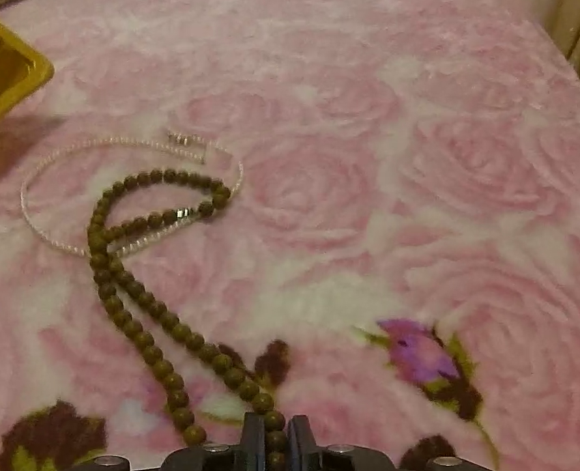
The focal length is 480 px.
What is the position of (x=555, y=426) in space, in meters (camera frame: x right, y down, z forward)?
(0.110, 0.073, 0.166)

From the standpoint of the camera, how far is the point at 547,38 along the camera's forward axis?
27.75 inches

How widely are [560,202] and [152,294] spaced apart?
26.1 cm

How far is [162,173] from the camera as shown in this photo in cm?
26.3

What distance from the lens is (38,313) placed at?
7.27 inches

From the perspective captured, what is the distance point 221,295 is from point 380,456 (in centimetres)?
12.5

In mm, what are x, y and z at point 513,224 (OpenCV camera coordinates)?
(130, -10, 264)

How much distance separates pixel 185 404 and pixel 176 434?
1.2 centimetres

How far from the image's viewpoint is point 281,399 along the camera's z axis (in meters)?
0.17

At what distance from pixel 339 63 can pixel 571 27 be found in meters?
1.60

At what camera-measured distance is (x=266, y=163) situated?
28.5cm

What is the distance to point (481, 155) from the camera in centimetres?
32.3

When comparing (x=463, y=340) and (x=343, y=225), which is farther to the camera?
(x=343, y=225)

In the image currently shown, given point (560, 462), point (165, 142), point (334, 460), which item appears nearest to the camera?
point (334, 460)

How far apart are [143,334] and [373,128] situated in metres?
0.22

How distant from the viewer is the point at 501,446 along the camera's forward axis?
159 mm

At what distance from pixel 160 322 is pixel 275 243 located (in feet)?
0.23

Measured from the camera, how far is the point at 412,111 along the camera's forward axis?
36.6 cm

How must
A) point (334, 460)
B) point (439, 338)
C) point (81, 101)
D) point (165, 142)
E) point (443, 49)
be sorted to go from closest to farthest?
1. point (334, 460)
2. point (439, 338)
3. point (165, 142)
4. point (81, 101)
5. point (443, 49)

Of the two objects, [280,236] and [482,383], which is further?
[280,236]

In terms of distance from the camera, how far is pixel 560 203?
0.29 m

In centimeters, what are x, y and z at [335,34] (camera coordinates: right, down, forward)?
(5.2, -22.9, 51.9)
